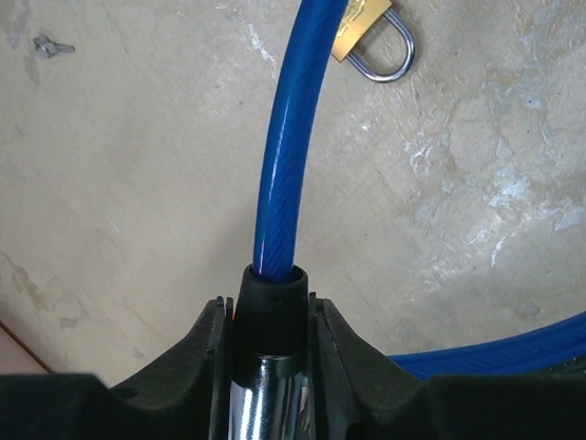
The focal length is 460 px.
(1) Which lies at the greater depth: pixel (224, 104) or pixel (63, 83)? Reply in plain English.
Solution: pixel (63, 83)
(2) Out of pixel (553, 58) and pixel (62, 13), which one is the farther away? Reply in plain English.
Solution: I think pixel (62, 13).
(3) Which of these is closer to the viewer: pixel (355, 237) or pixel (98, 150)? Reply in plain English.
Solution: Pixel (355, 237).
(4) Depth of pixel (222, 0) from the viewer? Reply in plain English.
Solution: Maybe 24.7 cm.
